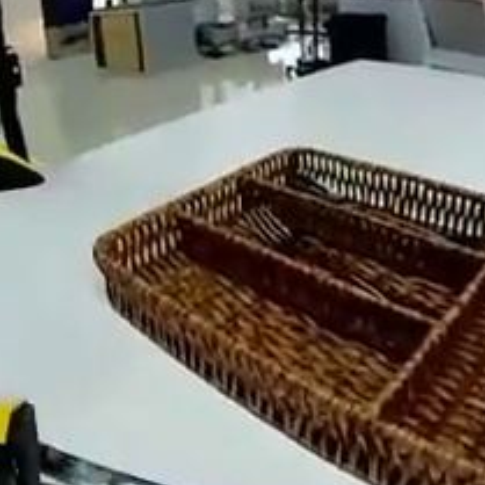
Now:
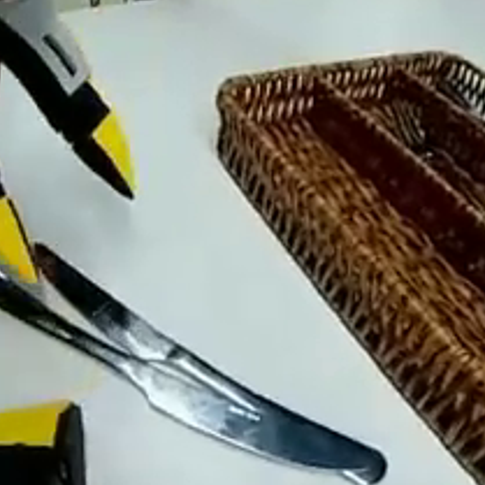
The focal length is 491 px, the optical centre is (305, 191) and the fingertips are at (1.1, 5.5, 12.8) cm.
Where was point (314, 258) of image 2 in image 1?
[210, 367]
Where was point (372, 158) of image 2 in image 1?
[241, 267]
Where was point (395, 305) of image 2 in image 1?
[281, 383]
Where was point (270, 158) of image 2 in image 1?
[146, 296]
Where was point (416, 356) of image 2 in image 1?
[314, 418]
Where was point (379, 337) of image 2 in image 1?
[282, 414]
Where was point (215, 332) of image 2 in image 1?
[149, 455]
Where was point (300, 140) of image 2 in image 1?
[179, 270]
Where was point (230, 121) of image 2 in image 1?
[109, 273]
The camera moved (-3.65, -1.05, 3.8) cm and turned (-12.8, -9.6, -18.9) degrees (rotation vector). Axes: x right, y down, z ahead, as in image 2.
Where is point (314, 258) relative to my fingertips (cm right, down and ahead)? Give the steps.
Same point in image 1: (210, 367)
Lens distortion: too large to triangulate
Estimated depth ≈ 27.2 cm
Right of the camera = (x - centre x) · depth / focal length = (314 - 305) · 27.2 / 491 = 0.5 cm
Down from the camera = (y - centre y) · depth / focal length = (258 - 191) · 27.2 / 491 = 3.7 cm
From the fingertips = (right, down, depth) - fingertips = (0.5, 3.7, 27.2) - (1.1, 5.5, 12.8) = (-0.6, -1.8, 14.4) cm
Between the fingers? no
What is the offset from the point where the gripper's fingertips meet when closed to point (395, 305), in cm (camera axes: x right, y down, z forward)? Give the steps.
Same point in image 1: (281, 383)
Lens distortion: too large to triangulate
Estimated depth ≈ 22.0 cm
Right of the camera ≈ 4.2 cm
Down from the camera ≈ 5.3 cm
From the fingertips = (right, down, depth) - fingertips = (4.2, 5.3, 22.0) - (1.1, 5.5, 12.8) = (3.1, -0.2, 9.2) cm
Between the fingers? no
